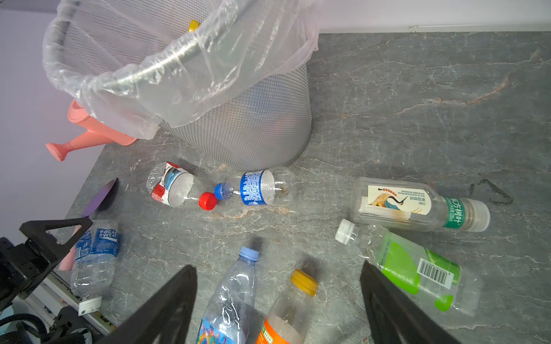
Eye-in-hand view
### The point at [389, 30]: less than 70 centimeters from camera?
Yep.

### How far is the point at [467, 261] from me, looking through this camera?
26.5 centimeters.

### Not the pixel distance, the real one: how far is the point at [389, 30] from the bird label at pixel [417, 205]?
37.1 centimeters.

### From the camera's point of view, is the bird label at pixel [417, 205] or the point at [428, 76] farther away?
The point at [428, 76].

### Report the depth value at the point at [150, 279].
38.8 centimeters.

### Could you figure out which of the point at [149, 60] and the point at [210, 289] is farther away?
The point at [210, 289].

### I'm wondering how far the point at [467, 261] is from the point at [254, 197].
31.5 centimeters.

